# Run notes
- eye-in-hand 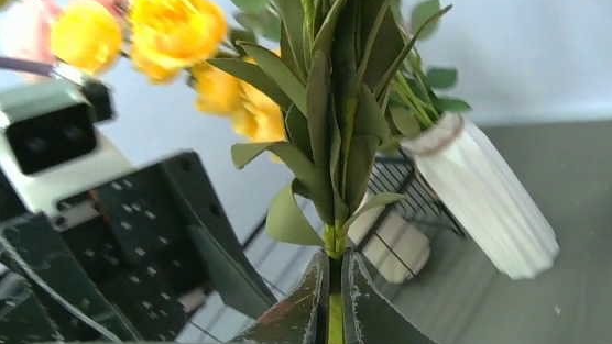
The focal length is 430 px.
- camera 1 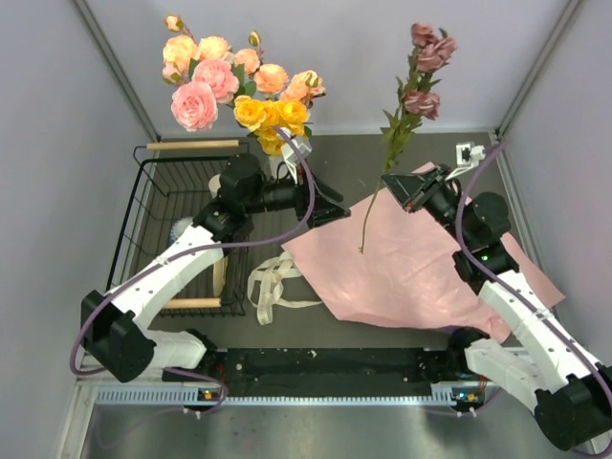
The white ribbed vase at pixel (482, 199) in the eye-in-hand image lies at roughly 0.45 m from the camera.
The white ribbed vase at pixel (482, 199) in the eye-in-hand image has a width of 0.08 m.
